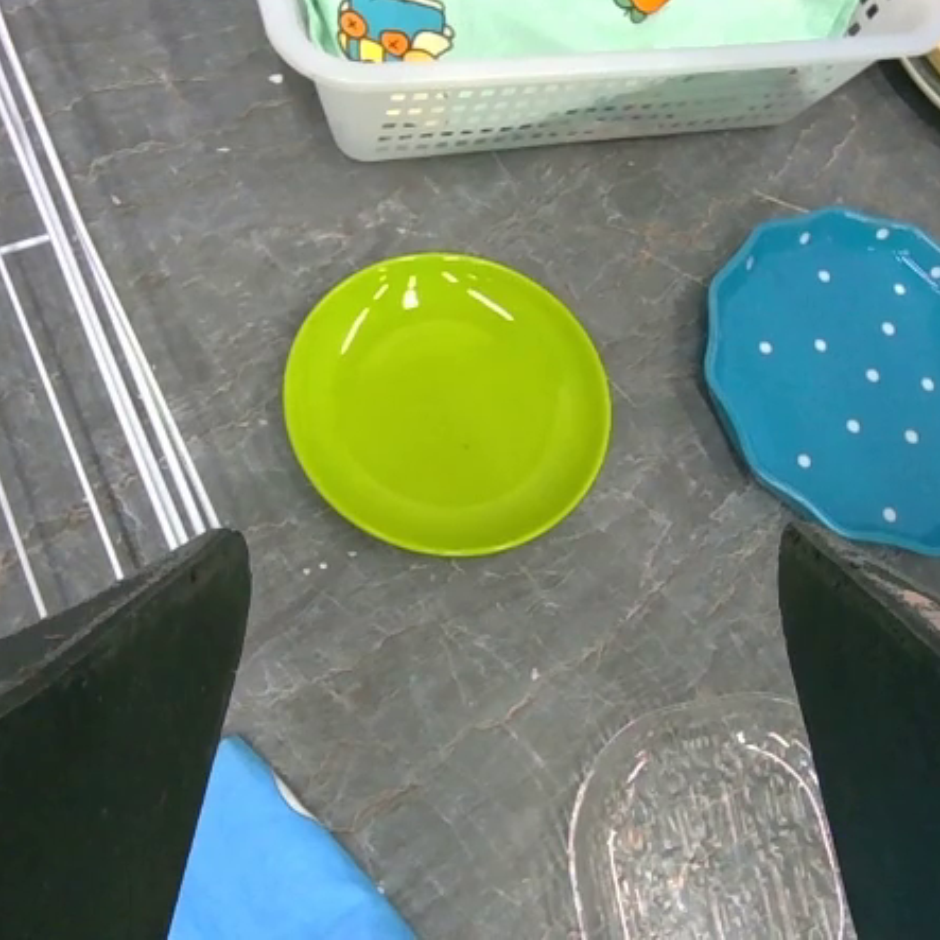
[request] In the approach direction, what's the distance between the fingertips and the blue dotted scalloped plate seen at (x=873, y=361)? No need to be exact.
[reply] 260 millimetres.
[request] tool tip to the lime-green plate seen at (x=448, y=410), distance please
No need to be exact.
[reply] 285 millimetres.
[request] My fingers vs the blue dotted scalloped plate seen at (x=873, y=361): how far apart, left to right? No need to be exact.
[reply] Right 192 millimetres.
